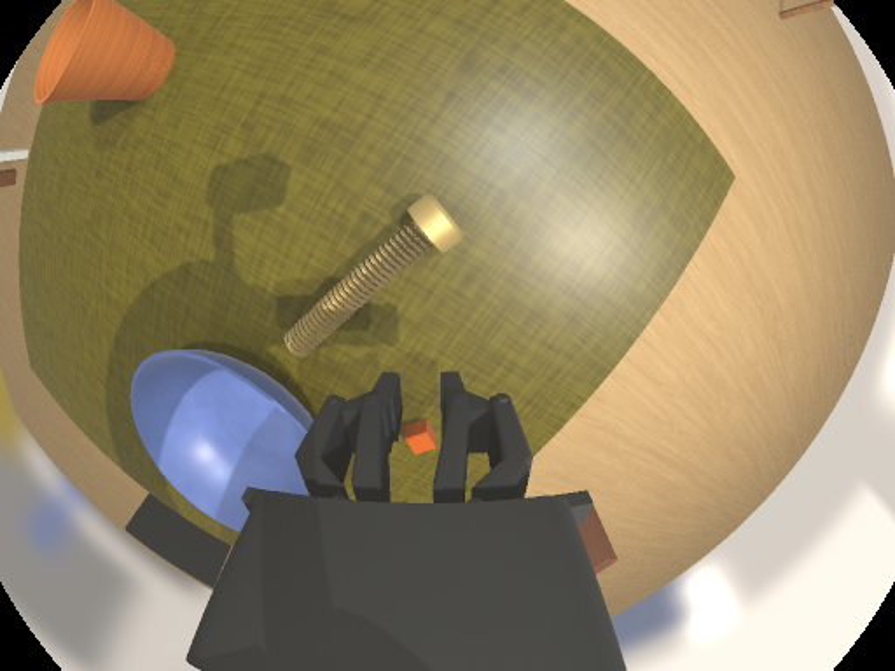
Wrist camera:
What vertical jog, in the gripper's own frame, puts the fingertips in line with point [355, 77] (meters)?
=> 0.165 up
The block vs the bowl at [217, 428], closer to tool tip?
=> block
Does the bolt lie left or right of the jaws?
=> left
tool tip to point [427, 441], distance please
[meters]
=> 0.090
